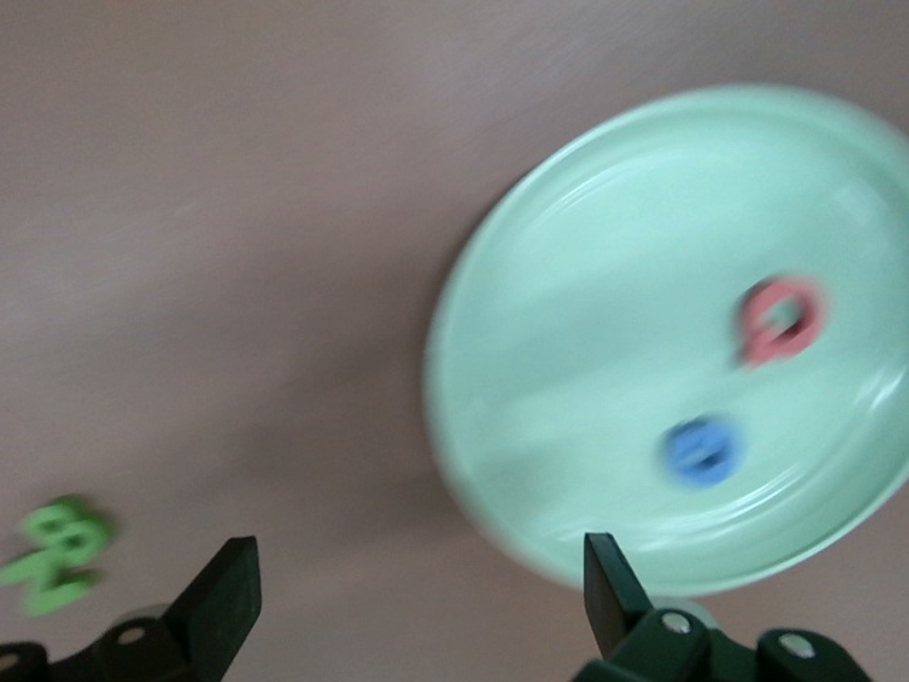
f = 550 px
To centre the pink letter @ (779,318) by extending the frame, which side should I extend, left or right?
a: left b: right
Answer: b: right
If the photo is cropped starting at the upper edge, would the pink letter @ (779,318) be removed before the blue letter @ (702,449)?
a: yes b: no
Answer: a: yes
